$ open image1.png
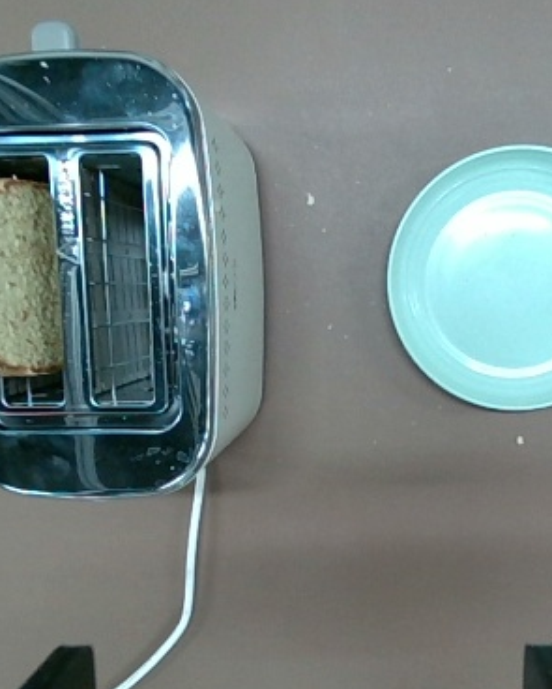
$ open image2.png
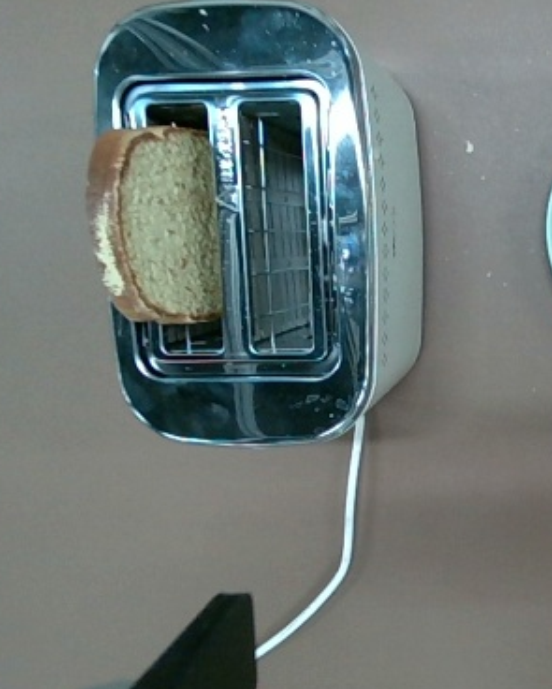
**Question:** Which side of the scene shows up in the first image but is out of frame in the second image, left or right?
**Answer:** Right.

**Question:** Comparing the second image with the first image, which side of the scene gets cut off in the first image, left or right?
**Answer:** Left.

